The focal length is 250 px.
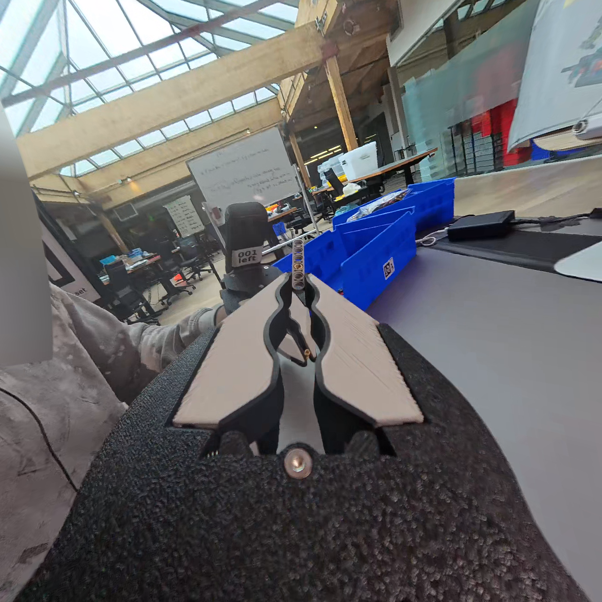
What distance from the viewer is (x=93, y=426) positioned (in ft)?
0.91

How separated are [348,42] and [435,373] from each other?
22.186ft

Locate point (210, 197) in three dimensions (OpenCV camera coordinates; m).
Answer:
(-0.839, -0.962, 2.344)

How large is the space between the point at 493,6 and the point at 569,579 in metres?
5.91

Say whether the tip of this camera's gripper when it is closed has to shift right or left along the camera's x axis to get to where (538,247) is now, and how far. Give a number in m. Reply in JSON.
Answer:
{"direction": "right", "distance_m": 0.376}

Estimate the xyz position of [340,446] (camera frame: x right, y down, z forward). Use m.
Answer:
(0.035, 0.129, 0.224)

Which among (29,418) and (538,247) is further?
(538,247)

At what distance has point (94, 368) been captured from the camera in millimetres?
320

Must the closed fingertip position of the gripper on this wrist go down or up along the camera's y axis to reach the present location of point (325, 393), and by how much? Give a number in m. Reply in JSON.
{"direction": "down", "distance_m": 0.040}

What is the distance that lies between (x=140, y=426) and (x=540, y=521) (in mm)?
218

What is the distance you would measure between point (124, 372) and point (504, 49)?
18.022 ft

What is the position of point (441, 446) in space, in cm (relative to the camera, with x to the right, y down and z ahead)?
(3.3, 3.4, 5.8)

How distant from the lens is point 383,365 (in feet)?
0.26

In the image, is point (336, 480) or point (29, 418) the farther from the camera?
point (29, 418)

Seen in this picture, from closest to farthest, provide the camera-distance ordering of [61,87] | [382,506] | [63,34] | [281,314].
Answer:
[382,506], [281,314], [63,34], [61,87]

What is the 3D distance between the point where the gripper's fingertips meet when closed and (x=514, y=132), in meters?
0.45

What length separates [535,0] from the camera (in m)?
2.91

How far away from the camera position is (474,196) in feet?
11.03

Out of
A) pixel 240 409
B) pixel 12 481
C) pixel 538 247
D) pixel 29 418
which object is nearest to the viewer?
pixel 240 409

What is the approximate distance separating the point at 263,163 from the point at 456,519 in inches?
104.84

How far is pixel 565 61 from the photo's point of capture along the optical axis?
0.29 meters

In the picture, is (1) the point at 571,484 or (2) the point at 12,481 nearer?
(1) the point at 571,484

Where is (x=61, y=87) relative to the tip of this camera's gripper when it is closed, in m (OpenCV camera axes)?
(-4.164, -3.696, 4.246)

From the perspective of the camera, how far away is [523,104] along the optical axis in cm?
35.2

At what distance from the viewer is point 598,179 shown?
91.18 inches

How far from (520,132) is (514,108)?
523.9 centimetres

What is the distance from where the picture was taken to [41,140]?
4.10 metres
